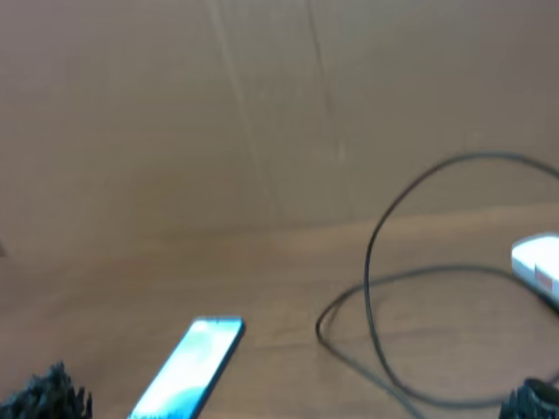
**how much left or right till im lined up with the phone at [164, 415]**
14.0 centimeters to the left.

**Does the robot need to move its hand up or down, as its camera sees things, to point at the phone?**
Down.

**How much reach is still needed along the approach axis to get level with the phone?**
24.3 centimeters.

